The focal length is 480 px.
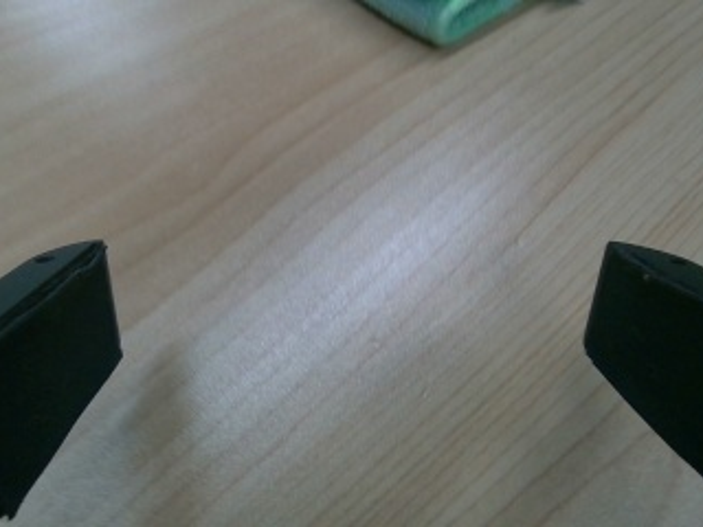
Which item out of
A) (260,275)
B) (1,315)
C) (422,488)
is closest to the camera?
(1,315)

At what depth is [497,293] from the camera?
12.6 cm

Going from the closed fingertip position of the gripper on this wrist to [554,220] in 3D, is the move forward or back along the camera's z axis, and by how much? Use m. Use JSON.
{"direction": "forward", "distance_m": 0.026}

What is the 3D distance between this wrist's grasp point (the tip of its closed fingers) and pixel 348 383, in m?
0.026

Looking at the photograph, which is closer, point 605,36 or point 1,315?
point 1,315

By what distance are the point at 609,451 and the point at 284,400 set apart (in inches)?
2.91

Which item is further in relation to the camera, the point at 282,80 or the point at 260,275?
the point at 282,80

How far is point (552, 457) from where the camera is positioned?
10.8 centimetres

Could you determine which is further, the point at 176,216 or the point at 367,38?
the point at 367,38

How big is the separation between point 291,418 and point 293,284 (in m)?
0.033

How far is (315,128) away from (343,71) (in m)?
0.027

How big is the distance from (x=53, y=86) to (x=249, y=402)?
0.401 ft

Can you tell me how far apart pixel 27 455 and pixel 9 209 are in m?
0.093

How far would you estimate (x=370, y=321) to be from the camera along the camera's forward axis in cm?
12.0

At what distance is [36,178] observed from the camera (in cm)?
13.1

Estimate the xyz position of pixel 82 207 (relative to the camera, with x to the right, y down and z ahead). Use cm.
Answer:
(-7.5, -1.6, 12.8)

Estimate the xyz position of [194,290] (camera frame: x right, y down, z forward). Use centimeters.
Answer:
(-4.0, 0.7, 12.0)

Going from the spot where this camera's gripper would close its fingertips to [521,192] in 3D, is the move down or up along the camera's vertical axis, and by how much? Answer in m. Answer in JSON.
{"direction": "up", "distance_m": 0.023}

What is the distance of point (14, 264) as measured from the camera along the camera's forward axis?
0.390ft

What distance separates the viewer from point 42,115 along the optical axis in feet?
0.466

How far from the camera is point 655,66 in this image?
0.565 feet

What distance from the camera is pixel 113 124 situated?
0.468 feet

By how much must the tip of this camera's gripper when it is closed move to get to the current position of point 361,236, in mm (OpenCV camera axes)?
(0, -10, 19)

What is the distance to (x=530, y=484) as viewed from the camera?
105mm

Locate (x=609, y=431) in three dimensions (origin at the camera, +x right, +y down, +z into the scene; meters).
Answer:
(0.059, 0.038, 0.112)

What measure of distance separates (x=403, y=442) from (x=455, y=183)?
75 millimetres

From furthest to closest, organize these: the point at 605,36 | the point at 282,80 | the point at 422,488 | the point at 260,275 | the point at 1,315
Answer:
1. the point at 605,36
2. the point at 282,80
3. the point at 260,275
4. the point at 422,488
5. the point at 1,315
